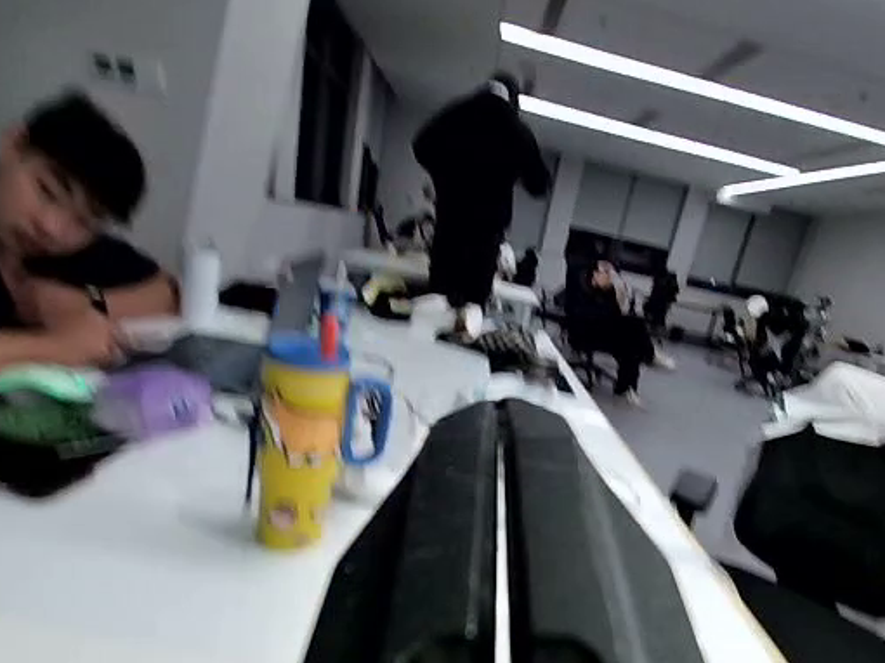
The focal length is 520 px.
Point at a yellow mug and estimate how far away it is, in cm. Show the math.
Position in the image: (309, 393)
Endpoints: (261, 440), (384, 445)
Size in pixels = √((384 − 261)² + (445 − 440)²) = 123 px
Actual size ≈ 12.6 cm
Depth = focal length × actual size ÷ size in pixels = 520 × 12.6 ÷ 123 = 53.3 cm
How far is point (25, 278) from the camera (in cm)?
94.4
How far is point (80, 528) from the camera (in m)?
0.52
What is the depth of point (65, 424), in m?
0.68
